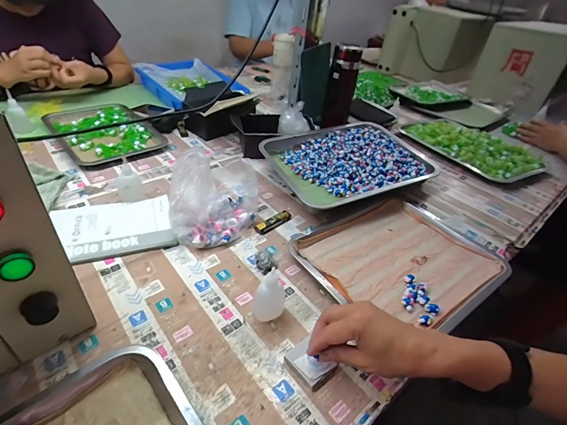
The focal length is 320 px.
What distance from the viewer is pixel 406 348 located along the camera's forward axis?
0.319m

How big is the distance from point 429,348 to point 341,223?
302mm

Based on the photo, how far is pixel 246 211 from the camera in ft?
1.986

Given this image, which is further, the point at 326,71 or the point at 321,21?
the point at 326,71

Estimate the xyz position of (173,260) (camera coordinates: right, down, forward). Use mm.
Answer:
(-176, 77, 510)

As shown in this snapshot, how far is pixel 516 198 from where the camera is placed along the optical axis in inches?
26.61

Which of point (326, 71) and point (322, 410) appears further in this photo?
point (326, 71)

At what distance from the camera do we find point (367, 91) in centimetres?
100.2

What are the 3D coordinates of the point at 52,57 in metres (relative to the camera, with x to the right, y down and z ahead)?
(-0.593, -0.398, 0.819)

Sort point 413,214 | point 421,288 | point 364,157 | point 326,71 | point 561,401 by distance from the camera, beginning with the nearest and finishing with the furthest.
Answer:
point 561,401
point 421,288
point 413,214
point 364,157
point 326,71

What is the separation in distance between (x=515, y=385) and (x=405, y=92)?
891mm

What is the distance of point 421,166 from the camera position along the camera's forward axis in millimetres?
676

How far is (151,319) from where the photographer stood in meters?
0.424

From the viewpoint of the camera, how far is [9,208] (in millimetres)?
278

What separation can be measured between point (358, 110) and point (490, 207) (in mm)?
391

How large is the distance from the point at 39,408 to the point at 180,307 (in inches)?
6.81

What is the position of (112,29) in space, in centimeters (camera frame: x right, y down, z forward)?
(-53.5, -57.2, 99.7)

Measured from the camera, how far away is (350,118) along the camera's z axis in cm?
82.9

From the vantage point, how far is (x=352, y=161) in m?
0.698

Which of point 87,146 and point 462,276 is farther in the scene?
point 87,146

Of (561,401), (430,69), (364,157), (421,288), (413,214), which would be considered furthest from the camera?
(430,69)

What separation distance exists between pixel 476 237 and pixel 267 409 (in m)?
0.476

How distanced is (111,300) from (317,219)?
37.1 centimetres
